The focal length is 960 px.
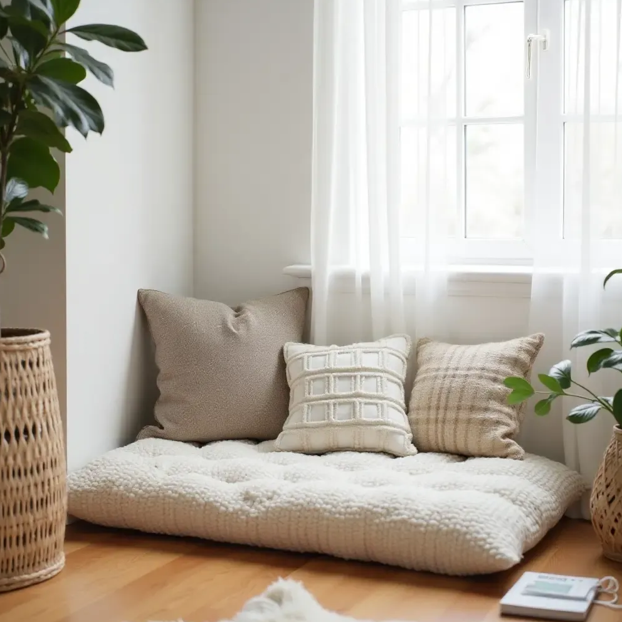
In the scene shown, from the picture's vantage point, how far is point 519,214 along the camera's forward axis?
2939mm

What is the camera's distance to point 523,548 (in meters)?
2.19

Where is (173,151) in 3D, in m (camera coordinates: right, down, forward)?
(-0.44, -0.51, 3.08)

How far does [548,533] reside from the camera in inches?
98.5

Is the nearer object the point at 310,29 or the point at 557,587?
the point at 557,587

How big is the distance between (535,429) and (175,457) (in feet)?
3.44

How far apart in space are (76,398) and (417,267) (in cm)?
108

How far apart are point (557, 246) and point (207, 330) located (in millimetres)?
1049

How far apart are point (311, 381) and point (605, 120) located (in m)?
1.09

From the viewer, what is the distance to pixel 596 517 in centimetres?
229

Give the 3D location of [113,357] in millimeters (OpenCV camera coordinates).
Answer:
(-576, 135, 2788)

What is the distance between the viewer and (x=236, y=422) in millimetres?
2817

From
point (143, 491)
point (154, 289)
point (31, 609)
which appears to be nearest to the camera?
point (31, 609)

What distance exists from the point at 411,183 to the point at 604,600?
1.40m

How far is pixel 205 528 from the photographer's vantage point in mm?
2361

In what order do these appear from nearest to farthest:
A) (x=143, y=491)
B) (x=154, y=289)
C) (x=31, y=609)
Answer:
1. (x=31, y=609)
2. (x=143, y=491)
3. (x=154, y=289)

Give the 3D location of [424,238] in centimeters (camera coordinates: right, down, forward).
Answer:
(34, -22, 289)

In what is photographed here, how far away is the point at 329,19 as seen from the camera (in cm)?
293

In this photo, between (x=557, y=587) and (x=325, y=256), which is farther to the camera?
(x=325, y=256)

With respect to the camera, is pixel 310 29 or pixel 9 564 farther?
pixel 310 29

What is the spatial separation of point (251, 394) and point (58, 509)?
0.77m

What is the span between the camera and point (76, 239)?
2594 mm

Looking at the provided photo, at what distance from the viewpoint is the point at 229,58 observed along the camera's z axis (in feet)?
10.4
